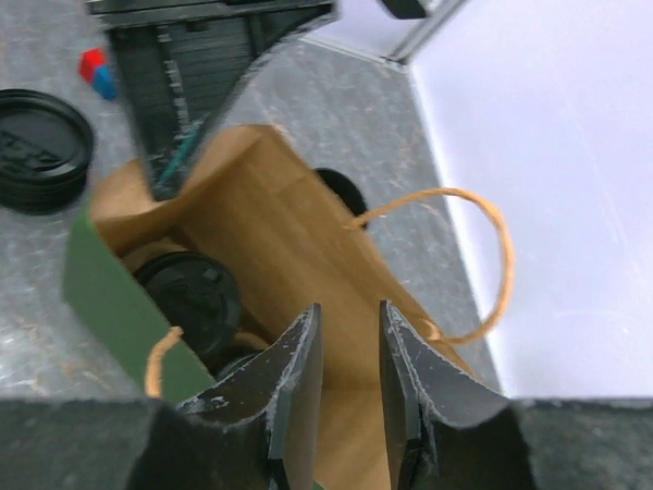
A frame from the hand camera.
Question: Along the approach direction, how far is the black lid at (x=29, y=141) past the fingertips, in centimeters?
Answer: Roughly 25.1 cm ahead of the tips.

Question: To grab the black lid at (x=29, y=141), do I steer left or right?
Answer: Left, no doubt.

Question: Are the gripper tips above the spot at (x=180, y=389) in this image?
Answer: Yes.

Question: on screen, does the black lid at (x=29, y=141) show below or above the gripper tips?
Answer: In the image, the black lid at (x=29, y=141) is above the gripper tips.

